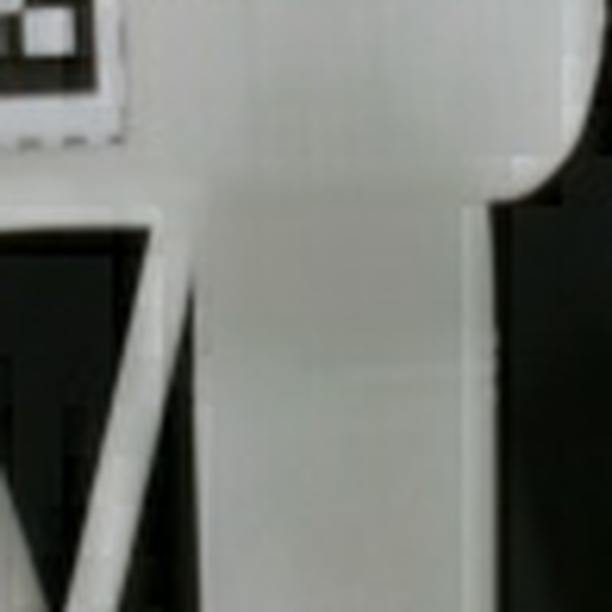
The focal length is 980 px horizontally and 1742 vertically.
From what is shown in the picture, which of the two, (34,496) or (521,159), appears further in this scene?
(34,496)

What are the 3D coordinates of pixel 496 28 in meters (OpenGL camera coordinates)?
(0.019, 0.016, -0.101)

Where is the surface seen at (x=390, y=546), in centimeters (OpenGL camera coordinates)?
(0.9, -1.4, -10.3)

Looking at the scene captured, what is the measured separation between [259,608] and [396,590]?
0.015m

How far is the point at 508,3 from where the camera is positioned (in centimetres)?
10.1

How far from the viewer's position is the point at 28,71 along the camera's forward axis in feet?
0.337

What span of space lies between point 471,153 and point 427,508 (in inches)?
0.84

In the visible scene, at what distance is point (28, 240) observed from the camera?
19.6cm

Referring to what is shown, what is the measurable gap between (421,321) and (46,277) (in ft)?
0.373

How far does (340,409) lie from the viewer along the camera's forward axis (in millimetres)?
102

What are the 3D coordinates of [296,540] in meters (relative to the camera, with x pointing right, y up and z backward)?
(-0.001, -0.014, -0.103)

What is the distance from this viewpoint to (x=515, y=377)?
0.644 feet

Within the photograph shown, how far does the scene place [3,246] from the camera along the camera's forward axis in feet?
0.641

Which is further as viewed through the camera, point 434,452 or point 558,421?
point 558,421

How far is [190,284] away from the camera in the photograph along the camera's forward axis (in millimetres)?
104

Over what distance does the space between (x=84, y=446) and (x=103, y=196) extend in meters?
0.101

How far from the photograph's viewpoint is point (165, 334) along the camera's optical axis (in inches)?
4.20

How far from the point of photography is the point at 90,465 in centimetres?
19.9

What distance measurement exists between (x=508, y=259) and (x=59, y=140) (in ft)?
0.368

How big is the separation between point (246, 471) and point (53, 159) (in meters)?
0.027

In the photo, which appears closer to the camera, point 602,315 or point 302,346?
point 302,346
